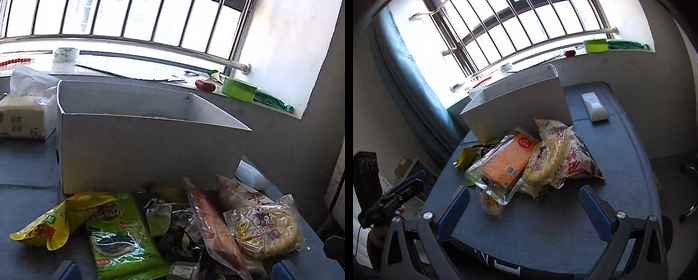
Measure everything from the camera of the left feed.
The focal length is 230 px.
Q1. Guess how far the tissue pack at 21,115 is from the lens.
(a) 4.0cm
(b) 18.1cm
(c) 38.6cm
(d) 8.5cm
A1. (c) 38.6cm

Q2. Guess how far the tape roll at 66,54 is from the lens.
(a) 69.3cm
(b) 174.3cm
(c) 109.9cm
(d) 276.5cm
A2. (a) 69.3cm

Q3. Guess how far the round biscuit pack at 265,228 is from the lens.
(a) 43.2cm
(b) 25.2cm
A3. (b) 25.2cm

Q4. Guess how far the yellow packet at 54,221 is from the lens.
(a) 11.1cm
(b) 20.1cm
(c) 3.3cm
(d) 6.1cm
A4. (b) 20.1cm

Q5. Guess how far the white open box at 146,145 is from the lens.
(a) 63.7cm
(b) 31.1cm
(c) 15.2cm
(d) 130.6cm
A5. (b) 31.1cm

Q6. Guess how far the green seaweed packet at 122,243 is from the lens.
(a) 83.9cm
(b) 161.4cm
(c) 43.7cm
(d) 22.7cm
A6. (d) 22.7cm

